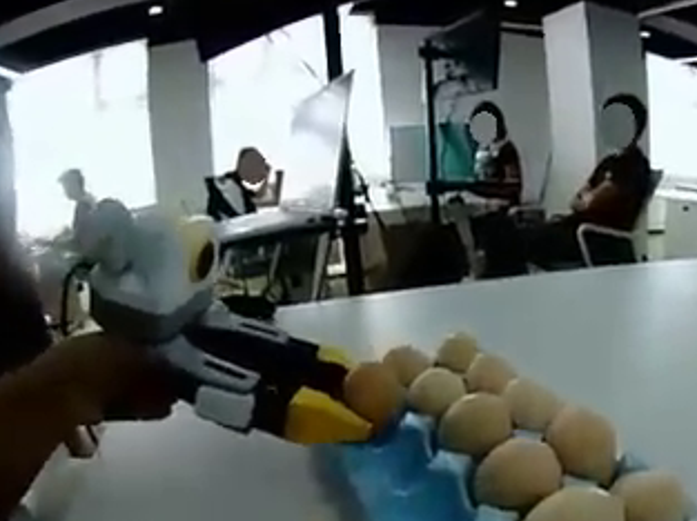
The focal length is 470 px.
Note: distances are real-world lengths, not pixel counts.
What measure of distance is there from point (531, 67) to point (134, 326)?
5.446 m

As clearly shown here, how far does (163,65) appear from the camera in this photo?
441.0 centimetres

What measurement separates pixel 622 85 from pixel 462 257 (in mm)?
3039

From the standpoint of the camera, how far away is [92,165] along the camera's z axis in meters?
4.352

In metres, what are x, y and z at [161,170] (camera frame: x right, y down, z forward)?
(-1.935, -0.975, 4.543)

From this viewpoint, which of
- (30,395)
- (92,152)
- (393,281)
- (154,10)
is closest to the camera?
(30,395)

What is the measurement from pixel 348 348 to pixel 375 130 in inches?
175.90

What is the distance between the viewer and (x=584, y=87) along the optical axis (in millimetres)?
3806

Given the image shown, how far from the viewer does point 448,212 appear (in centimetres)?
221.3

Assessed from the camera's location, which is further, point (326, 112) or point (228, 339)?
point (326, 112)

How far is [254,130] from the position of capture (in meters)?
4.653

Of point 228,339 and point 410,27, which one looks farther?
point 410,27

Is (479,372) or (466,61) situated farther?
(466,61)

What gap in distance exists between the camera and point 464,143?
1.847 metres

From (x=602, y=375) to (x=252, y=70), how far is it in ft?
15.975

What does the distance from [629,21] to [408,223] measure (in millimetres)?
3638

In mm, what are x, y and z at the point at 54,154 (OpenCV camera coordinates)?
(-3145, -1241, 4233)

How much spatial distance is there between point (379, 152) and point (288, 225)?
4112 millimetres

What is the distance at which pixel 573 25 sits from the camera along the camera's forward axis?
379.4 cm

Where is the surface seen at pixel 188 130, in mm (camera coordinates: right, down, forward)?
(-1668, -1380, 4558)

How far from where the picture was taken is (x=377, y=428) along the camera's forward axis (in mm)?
267

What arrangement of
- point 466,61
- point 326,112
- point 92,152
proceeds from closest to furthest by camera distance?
point 326,112, point 466,61, point 92,152

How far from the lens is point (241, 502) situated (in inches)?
10.44
